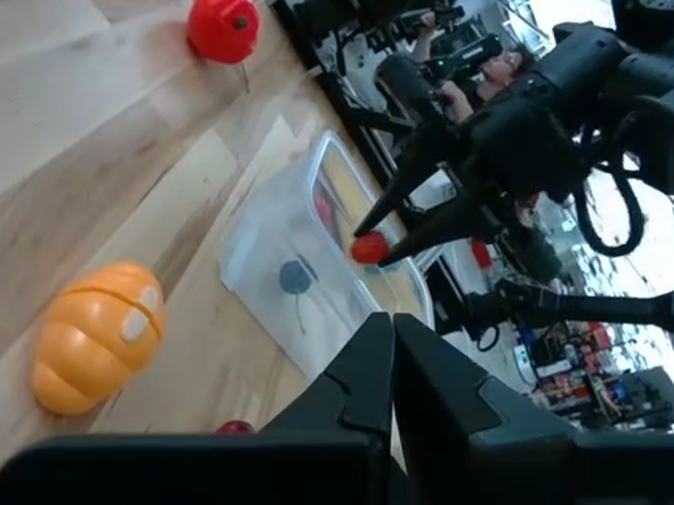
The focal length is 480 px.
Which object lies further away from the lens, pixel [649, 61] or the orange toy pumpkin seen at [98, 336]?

Pixel [649, 61].

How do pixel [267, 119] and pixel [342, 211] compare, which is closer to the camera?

Pixel [342, 211].

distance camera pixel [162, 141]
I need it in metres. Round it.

0.31m.

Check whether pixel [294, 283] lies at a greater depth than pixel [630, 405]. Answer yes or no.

No.

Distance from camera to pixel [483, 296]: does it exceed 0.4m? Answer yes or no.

Yes.

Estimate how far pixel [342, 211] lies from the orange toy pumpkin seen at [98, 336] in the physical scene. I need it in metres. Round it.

0.24m.

